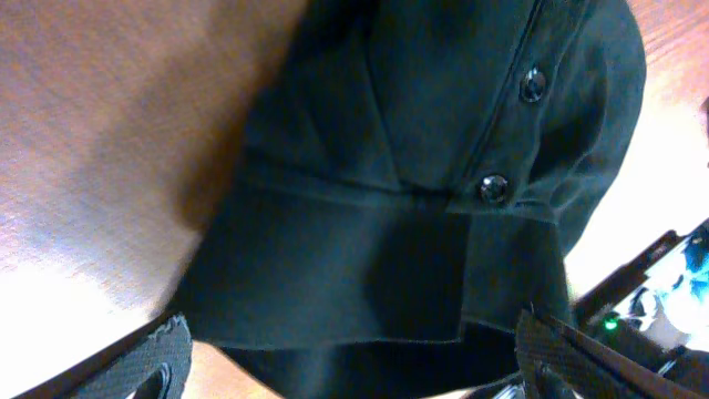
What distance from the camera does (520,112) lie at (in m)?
0.133

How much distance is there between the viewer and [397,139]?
125 mm

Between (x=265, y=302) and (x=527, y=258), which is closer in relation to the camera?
(x=265, y=302)

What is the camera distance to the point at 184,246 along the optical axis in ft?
0.523

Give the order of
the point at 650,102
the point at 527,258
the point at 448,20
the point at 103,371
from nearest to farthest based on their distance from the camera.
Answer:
1. the point at 103,371
2. the point at 448,20
3. the point at 527,258
4. the point at 650,102

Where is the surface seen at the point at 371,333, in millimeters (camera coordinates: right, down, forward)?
(7, 53, 144)

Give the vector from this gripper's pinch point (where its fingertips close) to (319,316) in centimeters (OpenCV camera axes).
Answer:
(-1.2, 1.0, 4.0)

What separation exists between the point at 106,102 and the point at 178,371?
3.62 inches

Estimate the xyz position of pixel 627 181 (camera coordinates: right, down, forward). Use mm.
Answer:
(277, -20, 362)

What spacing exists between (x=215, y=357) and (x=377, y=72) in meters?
0.174

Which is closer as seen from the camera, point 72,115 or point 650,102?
point 72,115

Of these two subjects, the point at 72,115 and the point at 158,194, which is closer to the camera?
the point at 72,115

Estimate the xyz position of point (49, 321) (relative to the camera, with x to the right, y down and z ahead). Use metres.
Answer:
(-0.125, 0.050, 0.145)

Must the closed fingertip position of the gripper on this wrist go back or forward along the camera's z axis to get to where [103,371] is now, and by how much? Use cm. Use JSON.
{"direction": "back", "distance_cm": 3.2}

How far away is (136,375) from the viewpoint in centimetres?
7.3

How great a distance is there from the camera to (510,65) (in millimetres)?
124

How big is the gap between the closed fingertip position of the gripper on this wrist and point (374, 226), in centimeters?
4.9

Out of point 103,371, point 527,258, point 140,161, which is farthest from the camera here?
point 527,258

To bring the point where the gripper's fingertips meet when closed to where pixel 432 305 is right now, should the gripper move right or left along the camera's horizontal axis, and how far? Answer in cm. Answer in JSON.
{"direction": "right", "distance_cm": 3.2}

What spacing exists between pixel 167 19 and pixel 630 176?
422 mm

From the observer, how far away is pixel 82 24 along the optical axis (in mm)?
110

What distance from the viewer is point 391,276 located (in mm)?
144

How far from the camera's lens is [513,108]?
131mm

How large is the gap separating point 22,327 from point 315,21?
16.8cm

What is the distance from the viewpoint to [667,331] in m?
0.536

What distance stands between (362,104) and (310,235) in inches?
1.90

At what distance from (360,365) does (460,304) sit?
0.056 metres
